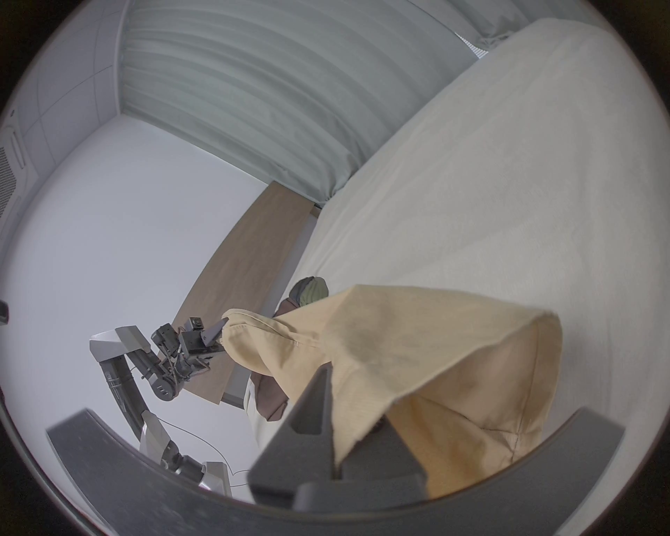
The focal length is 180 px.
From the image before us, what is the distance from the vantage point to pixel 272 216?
1214 mm

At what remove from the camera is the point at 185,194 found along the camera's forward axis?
3.295 ft

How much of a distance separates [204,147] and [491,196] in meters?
1.82

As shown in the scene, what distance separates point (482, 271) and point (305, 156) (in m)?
1.29

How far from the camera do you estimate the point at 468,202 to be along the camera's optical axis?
224 mm

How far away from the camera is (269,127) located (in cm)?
97.3

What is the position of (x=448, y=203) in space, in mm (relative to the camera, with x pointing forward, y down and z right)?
(263, -108, 190)

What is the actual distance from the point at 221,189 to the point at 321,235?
90.8 centimetres

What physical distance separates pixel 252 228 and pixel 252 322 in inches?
39.85

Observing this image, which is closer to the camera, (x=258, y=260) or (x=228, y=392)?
(x=228, y=392)

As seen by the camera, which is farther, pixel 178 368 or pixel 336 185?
pixel 336 185

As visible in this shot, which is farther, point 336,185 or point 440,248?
point 336,185

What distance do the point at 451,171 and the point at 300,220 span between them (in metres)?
1.15

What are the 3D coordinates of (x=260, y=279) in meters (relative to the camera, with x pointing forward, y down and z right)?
(1.025, 0.064, -0.440)

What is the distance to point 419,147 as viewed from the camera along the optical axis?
463 millimetres

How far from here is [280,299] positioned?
105.6cm

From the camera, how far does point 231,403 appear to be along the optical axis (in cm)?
69.7

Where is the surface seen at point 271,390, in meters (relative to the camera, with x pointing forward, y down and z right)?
(0.431, 0.338, -0.175)

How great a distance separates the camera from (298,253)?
1.24 m

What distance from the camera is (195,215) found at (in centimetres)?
100.5

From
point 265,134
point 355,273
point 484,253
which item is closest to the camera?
point 484,253

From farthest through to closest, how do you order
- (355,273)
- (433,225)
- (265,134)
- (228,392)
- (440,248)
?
(265,134) > (228,392) > (355,273) > (433,225) > (440,248)

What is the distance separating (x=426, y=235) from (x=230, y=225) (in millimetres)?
1223
